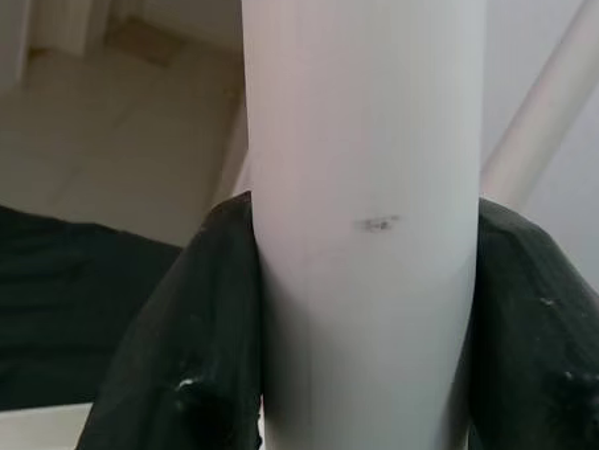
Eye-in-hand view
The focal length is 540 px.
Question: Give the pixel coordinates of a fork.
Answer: I don't see the fork anywhere in the frame.

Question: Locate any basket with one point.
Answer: I can't tell, because I don't see any basket.

